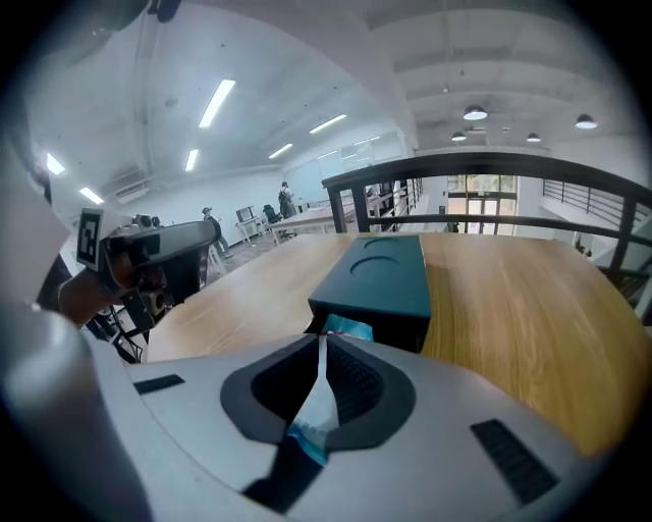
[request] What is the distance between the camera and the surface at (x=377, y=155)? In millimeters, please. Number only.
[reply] 4645
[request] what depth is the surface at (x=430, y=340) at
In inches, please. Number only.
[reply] 6.8
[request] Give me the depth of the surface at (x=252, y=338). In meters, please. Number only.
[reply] 0.248
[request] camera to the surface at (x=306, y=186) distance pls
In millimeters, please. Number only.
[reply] 6516
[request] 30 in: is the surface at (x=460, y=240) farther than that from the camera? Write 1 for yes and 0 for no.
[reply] 0
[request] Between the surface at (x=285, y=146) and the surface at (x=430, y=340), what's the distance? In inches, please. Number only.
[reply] 259.4
